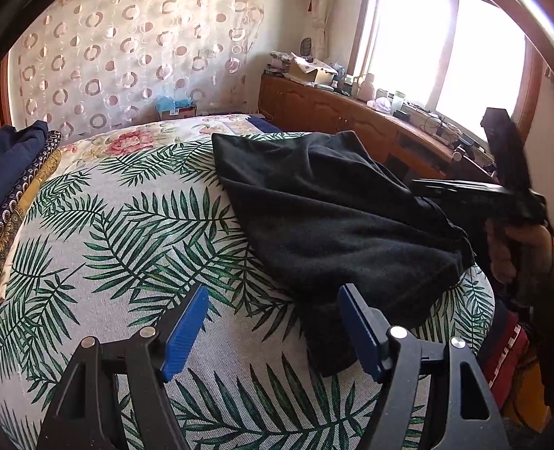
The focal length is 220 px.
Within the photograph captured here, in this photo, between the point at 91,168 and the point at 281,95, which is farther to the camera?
the point at 281,95

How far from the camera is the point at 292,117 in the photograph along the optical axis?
1765 mm

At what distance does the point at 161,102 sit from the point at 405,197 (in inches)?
79.20

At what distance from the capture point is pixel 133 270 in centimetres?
15.5

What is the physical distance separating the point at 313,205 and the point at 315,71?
1.76 metres

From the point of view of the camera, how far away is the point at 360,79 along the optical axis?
4.667 feet

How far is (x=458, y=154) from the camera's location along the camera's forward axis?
505 millimetres

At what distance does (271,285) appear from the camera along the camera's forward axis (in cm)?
17.3

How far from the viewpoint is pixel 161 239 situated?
0.603 feet

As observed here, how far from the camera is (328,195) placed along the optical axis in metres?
0.21

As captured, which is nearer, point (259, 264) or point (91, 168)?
point (259, 264)

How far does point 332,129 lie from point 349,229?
1507mm

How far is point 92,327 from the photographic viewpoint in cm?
10.9

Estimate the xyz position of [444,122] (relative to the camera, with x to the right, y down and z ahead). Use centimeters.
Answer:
(117.8, -72.9, 111.9)

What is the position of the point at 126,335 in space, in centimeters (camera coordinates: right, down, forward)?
(-10.4, 7.6, 11.5)

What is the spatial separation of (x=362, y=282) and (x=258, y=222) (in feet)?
0.34

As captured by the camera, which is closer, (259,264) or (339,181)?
(259,264)
